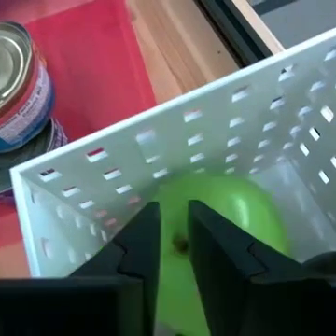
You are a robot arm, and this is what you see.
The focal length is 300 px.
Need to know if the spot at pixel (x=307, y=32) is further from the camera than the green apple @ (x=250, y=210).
Yes

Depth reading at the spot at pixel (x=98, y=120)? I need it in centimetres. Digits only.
25.7

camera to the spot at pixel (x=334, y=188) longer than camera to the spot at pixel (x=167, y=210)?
Yes

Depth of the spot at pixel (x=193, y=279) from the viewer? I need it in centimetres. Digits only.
11.3

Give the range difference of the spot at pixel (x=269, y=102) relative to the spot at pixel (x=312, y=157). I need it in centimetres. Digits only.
-5.1

